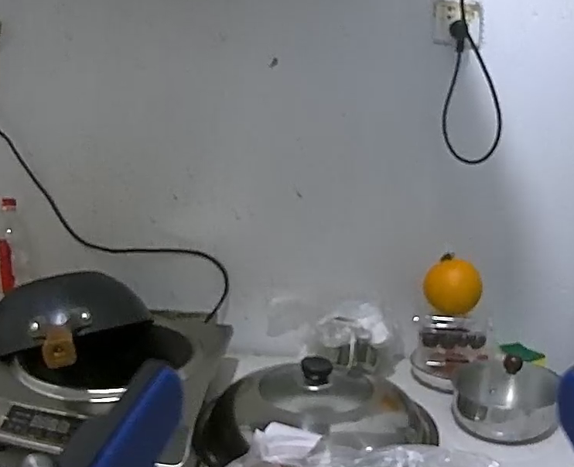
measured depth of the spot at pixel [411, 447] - 0.445 m
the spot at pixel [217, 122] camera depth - 0.846 m
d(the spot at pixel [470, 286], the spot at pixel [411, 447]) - 0.327 m
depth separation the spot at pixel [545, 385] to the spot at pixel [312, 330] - 0.292 m
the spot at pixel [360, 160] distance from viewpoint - 0.837 m
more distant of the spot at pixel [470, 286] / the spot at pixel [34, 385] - The spot at pixel [470, 286]
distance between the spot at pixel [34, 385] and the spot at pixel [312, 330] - 0.517 m
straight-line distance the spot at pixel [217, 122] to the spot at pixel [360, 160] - 0.268 m
